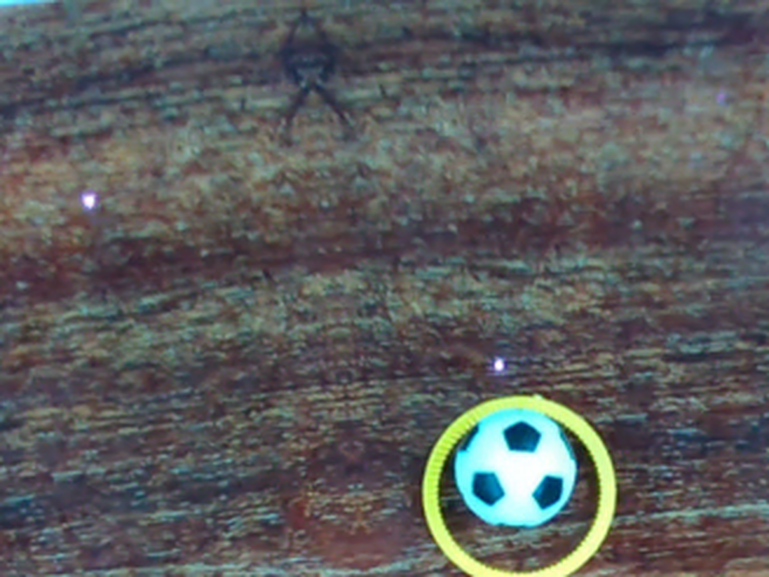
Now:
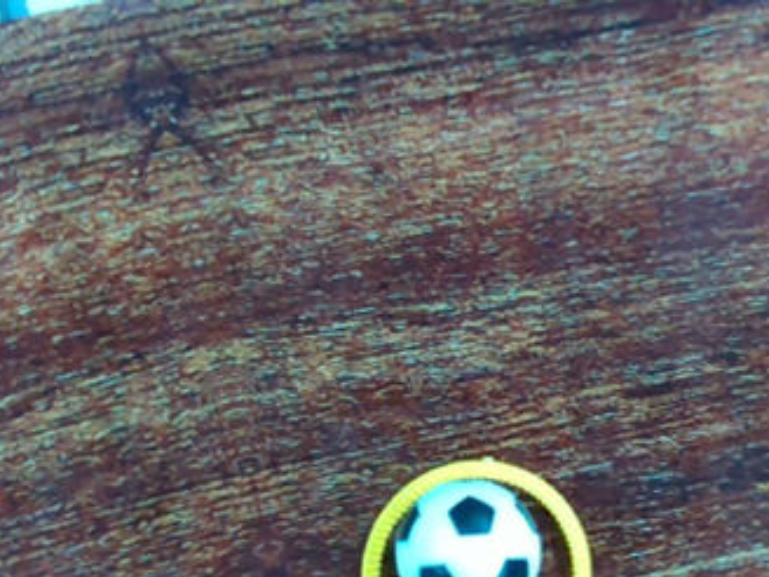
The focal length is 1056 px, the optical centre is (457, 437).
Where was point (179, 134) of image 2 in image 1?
[322, 95]
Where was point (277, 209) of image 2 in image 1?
[394, 167]
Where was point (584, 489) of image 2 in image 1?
[619, 433]
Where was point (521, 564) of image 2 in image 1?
[557, 481]
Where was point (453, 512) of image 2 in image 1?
[507, 433]
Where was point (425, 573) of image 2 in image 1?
[478, 478]
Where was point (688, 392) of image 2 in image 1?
[719, 363]
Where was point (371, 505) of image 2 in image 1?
[439, 423]
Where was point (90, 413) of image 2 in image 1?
[222, 317]
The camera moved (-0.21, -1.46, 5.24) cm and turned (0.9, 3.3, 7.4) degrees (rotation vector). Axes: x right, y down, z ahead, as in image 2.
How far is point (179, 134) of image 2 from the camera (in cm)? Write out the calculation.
In image 1: (322, 95)
Lens distortion: small
Without the rotation = (322, 95) rotated by (-0.9, -3.3, -7.4) degrees = (218, 134)
Parallax in x = 218 - 179 = 39 px
Pixels from centre = 218 - 457 = -239 px
Depth = (focal length * move right - pixels from centre * move ahead) / parallax = (1056 * (-0.21) - (-239) * 5.24) / 39 = (-221.76 - (-1252.36)) / 39 = 1030.6 / 39 = 26.4 cm
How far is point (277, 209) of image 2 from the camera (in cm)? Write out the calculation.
In image 1: (394, 167)
Lens distortion: small
Without the rotation = (394, 167) rotated by (-0.9, -3.3, -7.4) degrees = (300, 197)
Parallax in x = 300 - 277 = 23 px
Pixels from centre = 300 - 457 = -157 px
Depth = (focal length * move right - pixels from centre * move ahead) / parallax = (1056 * (-0.21) - (-157) * 5.24) / 23 = (-221.76 - (-822.68)) / 23 = 600.92 / 23 = 26.1 cm
